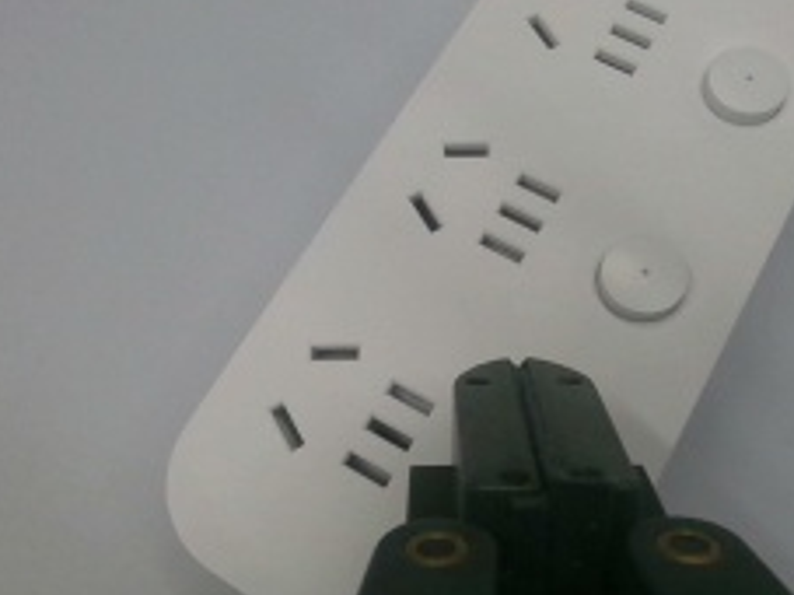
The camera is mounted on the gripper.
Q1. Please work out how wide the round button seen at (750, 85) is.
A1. 1.4 centimetres.

